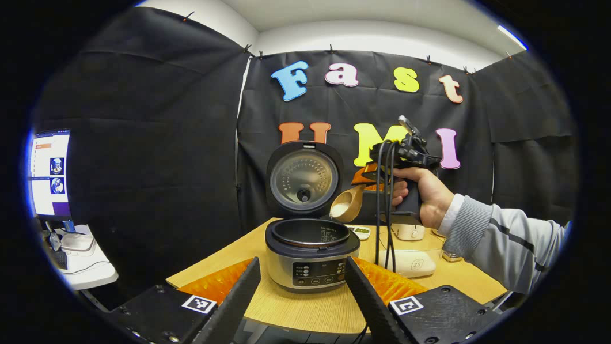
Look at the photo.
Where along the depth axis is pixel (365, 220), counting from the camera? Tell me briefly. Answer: 973mm or so.
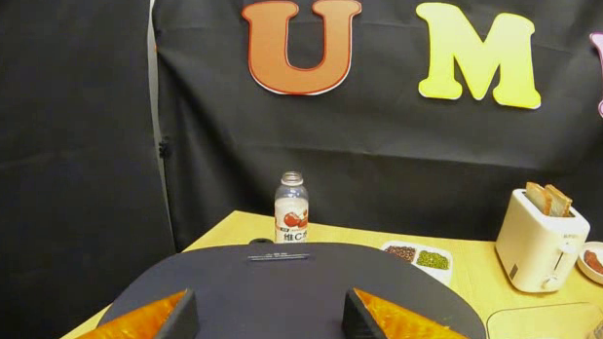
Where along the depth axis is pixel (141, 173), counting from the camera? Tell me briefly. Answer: 814mm or so.
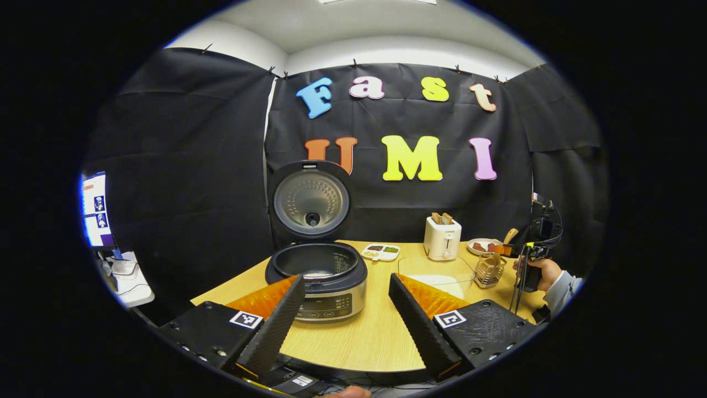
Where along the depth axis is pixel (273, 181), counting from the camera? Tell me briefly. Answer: 387mm or so.
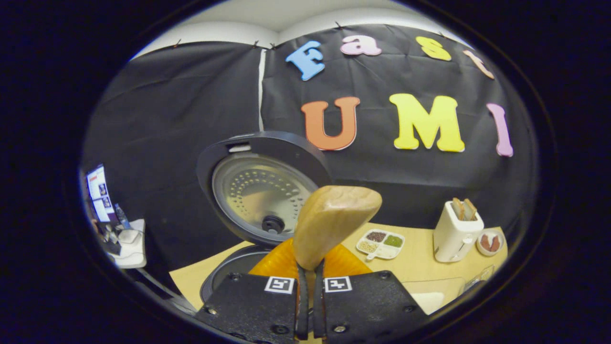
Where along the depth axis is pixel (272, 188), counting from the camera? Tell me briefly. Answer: 206mm or so.
